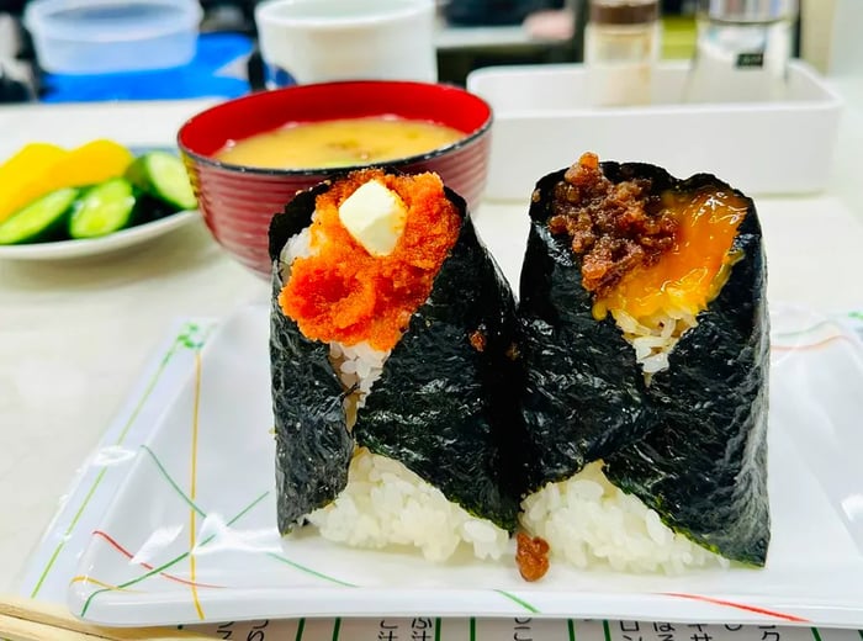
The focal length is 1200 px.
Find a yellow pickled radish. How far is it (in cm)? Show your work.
Pixel: (89, 165)
Opposite edges: (46, 181), (131, 152)
Size in pixels = sqrt((131 - 46)^2 + (181 - 152)^2) = 90 px
True size ≈ 3.7 cm
Depth = focal length * true size / size in pixels = 1200 * 3.7 / 90 = 49.3 cm
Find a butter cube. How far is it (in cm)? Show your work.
Pixel: (374, 217)
Opposite edges: (363, 185), (387, 253)
Size in pixels = sqrt((387 - 363)^2 + (253 - 185)^2) = 72 px
True size ≈ 1.9 cm
Depth = focal length * true size / size in pixels = 1200 * 1.9 / 72 = 31.7 cm
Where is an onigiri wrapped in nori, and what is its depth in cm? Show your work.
Pixel: (645, 369)
Opposite edges: (634, 165), (656, 568)
Size in pixels = sqrt((656 - 634)^2 + (568 - 165)^2) = 404 px
True size ≈ 10.8 cm
Depth = focal length * true size / size in pixels = 1200 * 10.8 / 404 = 32.1 cm
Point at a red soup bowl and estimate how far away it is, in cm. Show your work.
Pixel: (316, 102)
Opposite edges: (192, 179), (491, 112)
Size in pixels = sqrt((491 - 192)^2 + (179 - 112)^2) = 306 px
True size ≈ 10.7 cm
Depth = focal length * true size / size in pixels = 1200 * 10.7 / 306 = 42.0 cm
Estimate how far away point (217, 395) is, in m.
0.378
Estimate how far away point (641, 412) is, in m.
0.321
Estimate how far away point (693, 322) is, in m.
0.313
